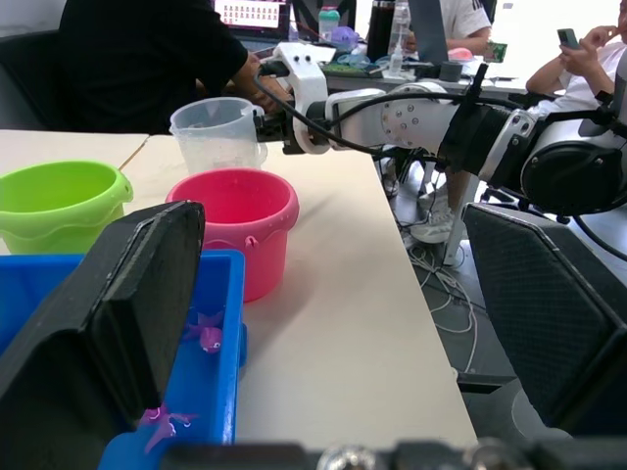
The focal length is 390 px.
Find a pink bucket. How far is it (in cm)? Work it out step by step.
Location: (251, 205)
Endpoints: (211, 170), (284, 264)
Apparent span = √((284 − 211)² + (264 − 170)²) = 119 px
Real span ≈ 11.1 cm
Distance from the camera = focal length × real span / apparent span = 390 × 11.1 / 119 = 36.4 cm
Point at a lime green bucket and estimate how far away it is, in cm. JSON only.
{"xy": [69, 212], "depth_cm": 29.6}
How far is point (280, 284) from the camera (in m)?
0.363
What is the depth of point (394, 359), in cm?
29.6
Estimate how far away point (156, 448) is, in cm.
21.3
